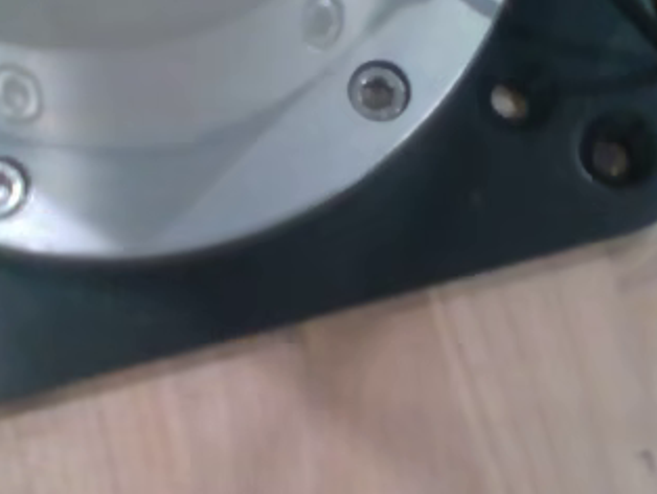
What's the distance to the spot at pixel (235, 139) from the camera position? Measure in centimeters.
Approximately 14.8 centimeters.

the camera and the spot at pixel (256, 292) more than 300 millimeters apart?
No.

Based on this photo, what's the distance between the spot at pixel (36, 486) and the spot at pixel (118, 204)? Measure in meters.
Approximately 0.047 meters.

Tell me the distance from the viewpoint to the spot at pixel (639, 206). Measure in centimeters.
Approximately 18.9 centimeters.

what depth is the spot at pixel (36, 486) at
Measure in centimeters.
Approximately 18.3 centimeters.

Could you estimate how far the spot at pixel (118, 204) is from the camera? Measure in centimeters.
Approximately 16.2 centimeters.

